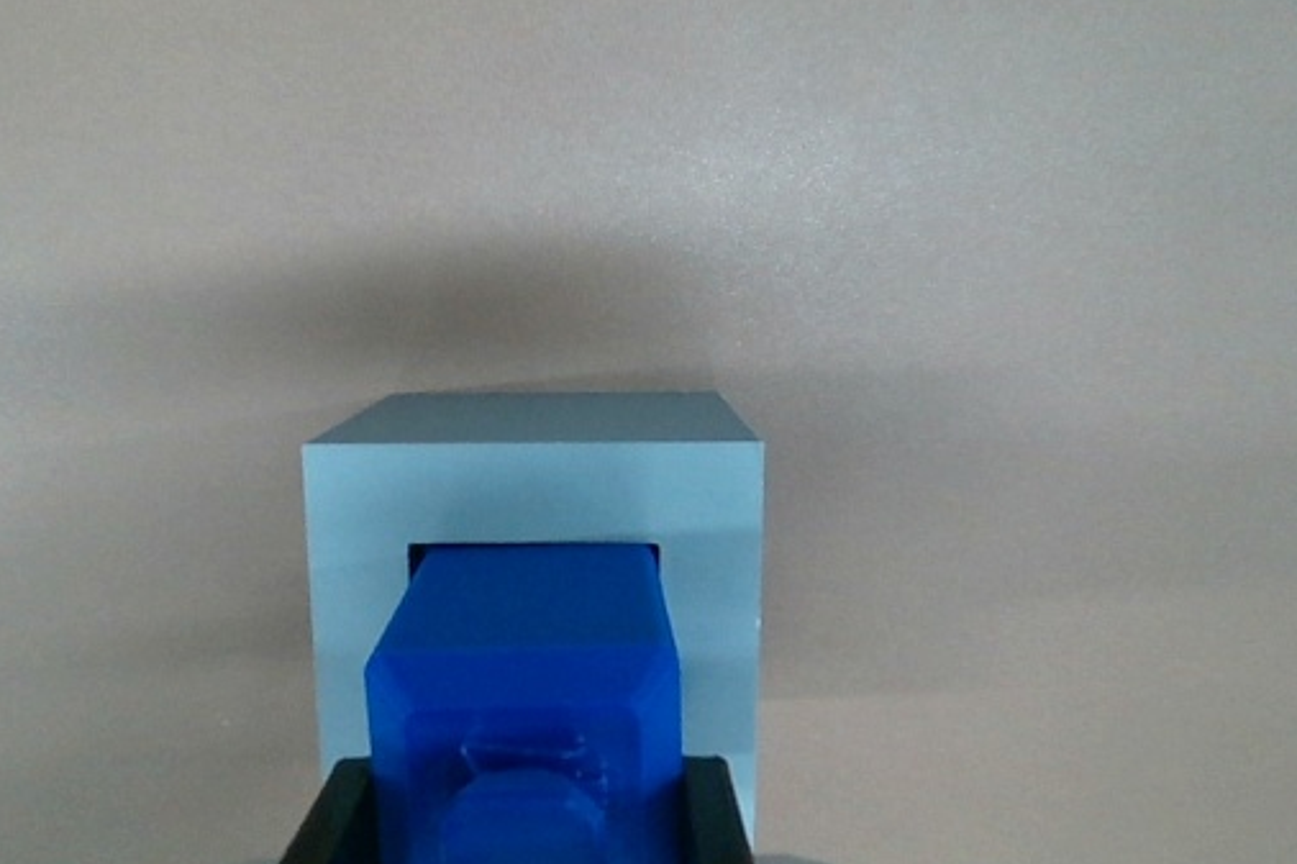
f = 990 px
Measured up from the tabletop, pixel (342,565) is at 7.6 cm.
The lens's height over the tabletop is 26.9 cm.
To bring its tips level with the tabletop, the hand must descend 12.6 cm.
